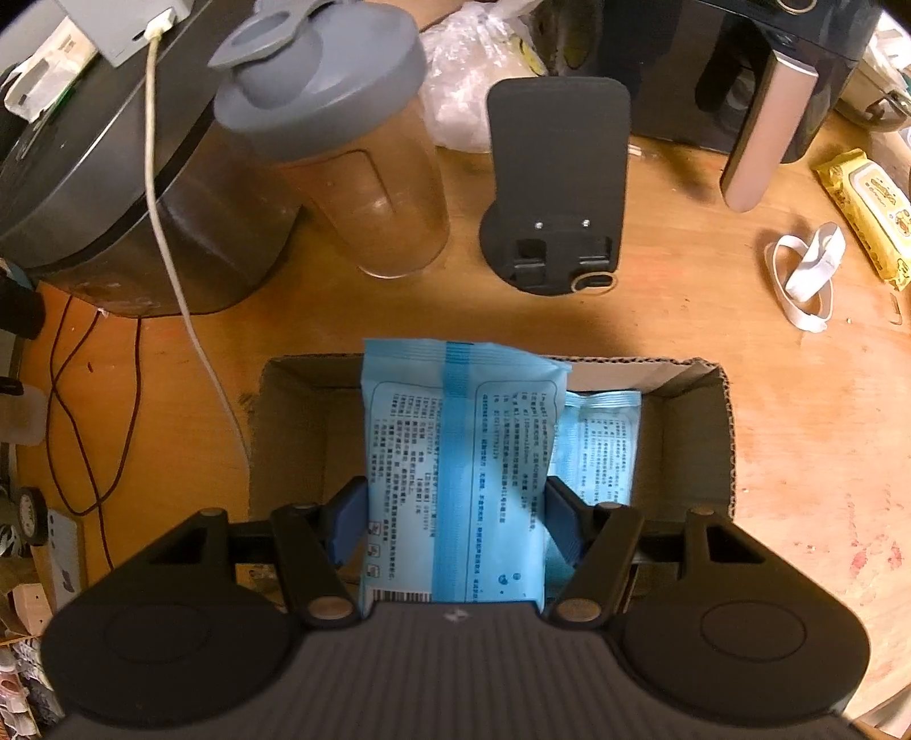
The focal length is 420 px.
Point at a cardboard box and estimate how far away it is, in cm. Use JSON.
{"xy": [308, 417], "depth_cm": 23.4}
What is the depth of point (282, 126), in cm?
11.4
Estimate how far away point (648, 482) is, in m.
0.221
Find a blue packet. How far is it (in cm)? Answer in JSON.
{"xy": [460, 422], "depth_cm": 13.1}
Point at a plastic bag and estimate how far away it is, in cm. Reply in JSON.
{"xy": [482, 44], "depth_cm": 20.3}
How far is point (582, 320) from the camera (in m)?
0.251
